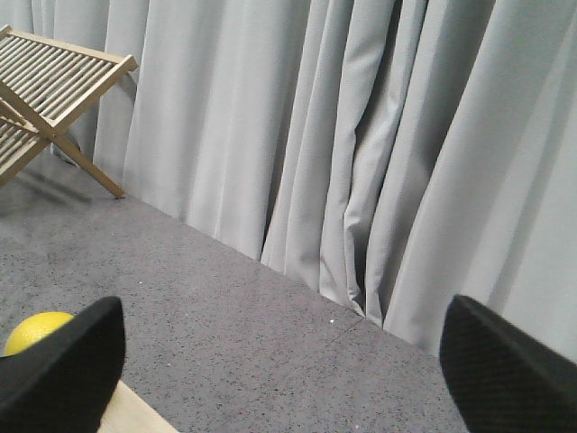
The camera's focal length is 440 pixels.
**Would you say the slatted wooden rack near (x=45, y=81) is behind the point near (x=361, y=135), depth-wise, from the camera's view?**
Yep.

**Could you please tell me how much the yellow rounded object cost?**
I'm afraid the photo can't show what the yellow rounded object cost.

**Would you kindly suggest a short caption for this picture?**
A grey surface beside draped fabric

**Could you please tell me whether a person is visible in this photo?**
No, there is nobody visible in the photo.

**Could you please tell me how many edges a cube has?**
A cube has twelve edges.

